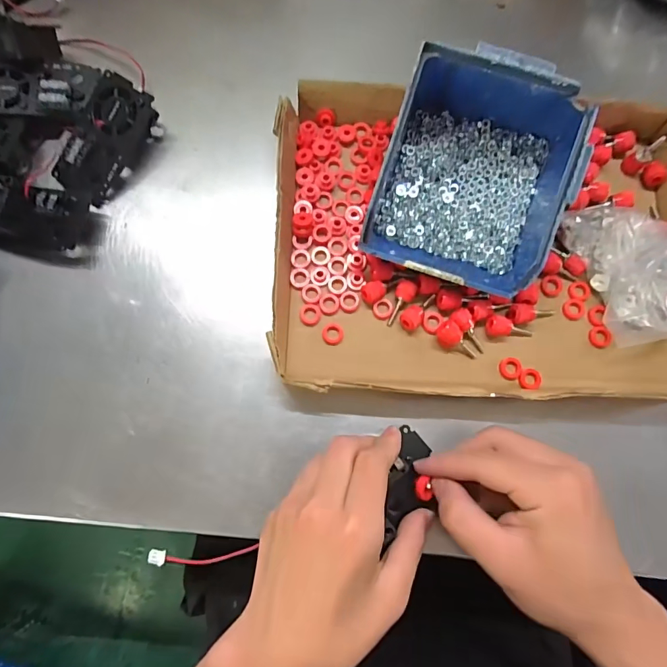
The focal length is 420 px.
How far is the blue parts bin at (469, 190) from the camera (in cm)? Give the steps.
Edges: (518, 53), (444, 280)
True size ≈ 16.8 cm
Size in the image = √((518 − 444)² + (280 − 53)²) = 239 px
Depth = focal length × true size / size in the image = 420 × 16.8 / 239 = 29.5 cm
